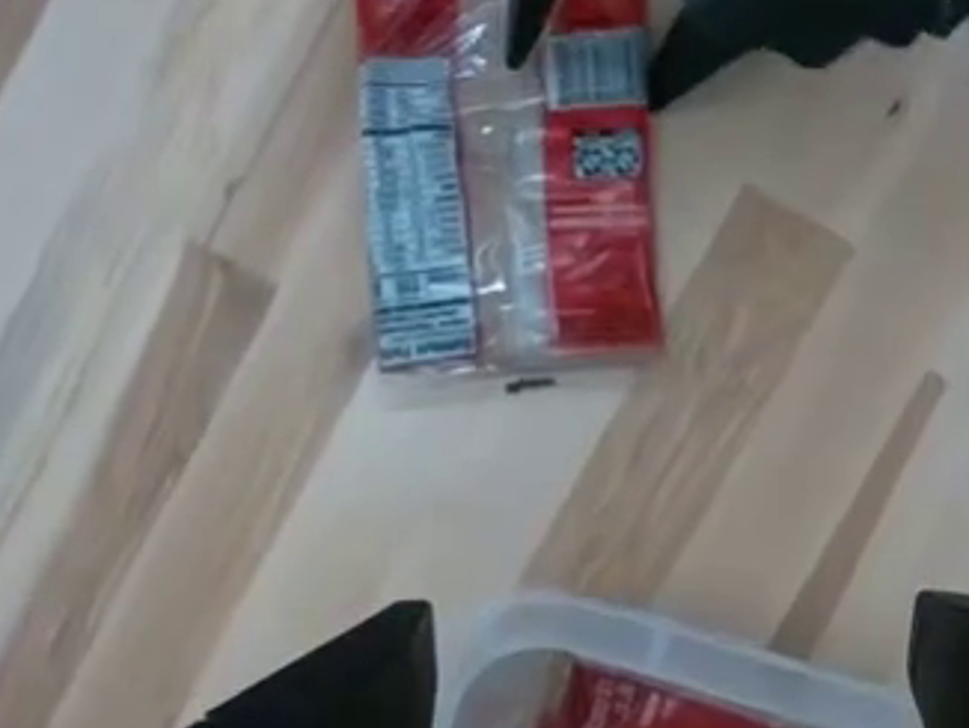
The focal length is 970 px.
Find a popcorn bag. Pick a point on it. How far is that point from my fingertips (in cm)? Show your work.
Where the fingertips would meet: at (668, 643), depth ≈ 11.0 cm
Popcorn bag: at (506, 150), depth ≈ 35.5 cm
Forward = object depth - fingertip depth = 35.5 - 11.0 = 24.5 cm
Right of the fingertips ≈ -3.7 cm
Down from the fingertips ≈ -13.9 cm
Straight-line distance = sqrt(forward^2 + right^2 + down^2) = sqrt(24.5^2 + (-3.7)^2 + (-13.9)^2) = 28.4 cm
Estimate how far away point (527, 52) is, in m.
0.341
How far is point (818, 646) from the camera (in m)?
0.371
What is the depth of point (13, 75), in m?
0.377
